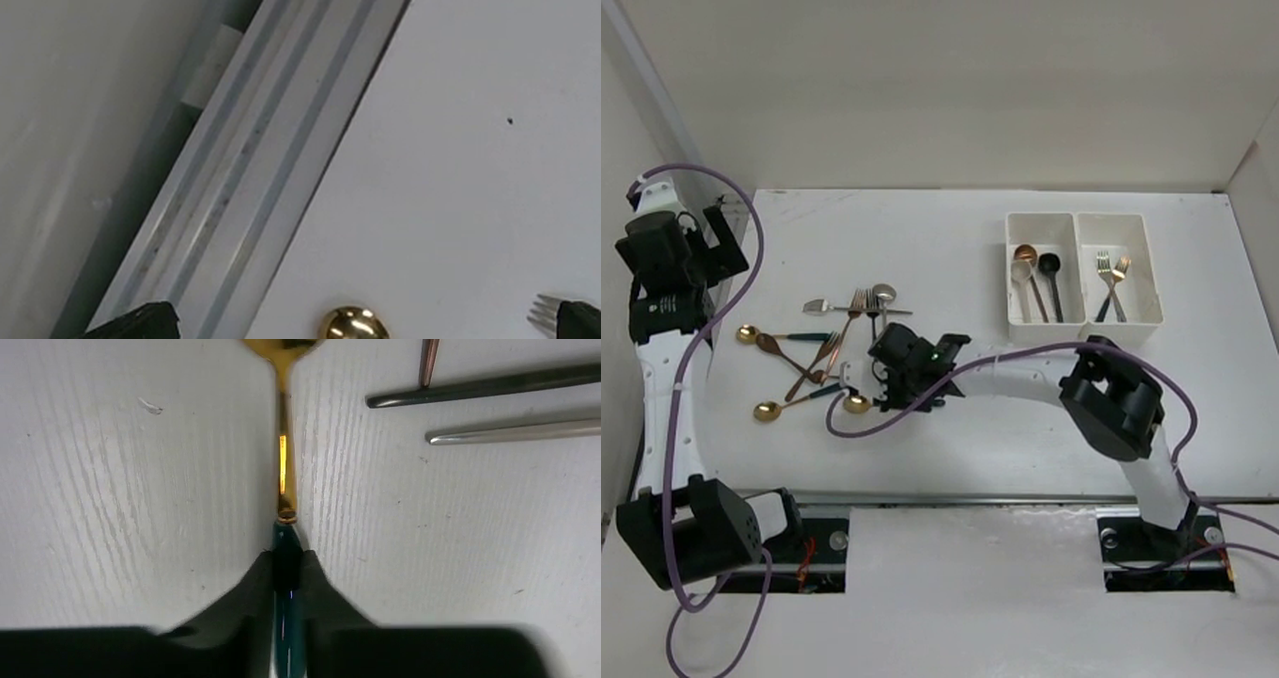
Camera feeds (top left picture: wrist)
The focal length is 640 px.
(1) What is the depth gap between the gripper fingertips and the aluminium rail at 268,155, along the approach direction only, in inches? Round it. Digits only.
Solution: 10
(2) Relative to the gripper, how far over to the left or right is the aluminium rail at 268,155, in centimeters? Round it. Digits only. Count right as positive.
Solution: -8
